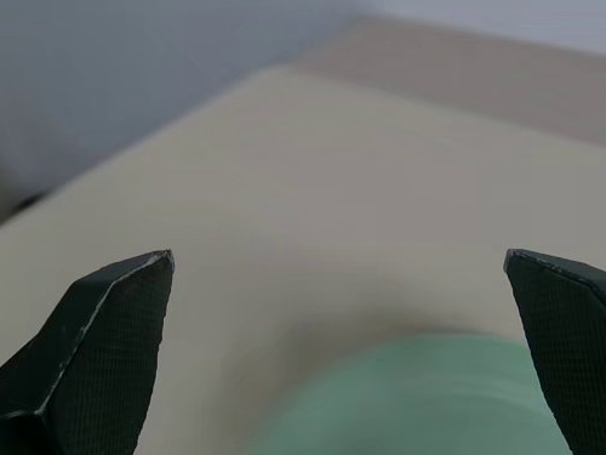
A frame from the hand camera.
(1) For this image, is the camera closer to pixel column 64, row 348 or not, when compared with pixel column 554, row 295?
A) No B) Yes
Solution: B
(2) Find the real distance, not the image one, between pixel column 64, row 348 and pixel column 561, row 340.
A) 2 in B) 5 in C) 3 in
Solution: C
(3) What is the distance between the camera and pixel column 602, row 296?
A) 3 in B) 5 in C) 9 in D) 17 in
Solution: A
(4) Camera-to-pixel column 569, row 273 range?
A) 2 in B) 12 in C) 6 in D) 3 in
Solution: D
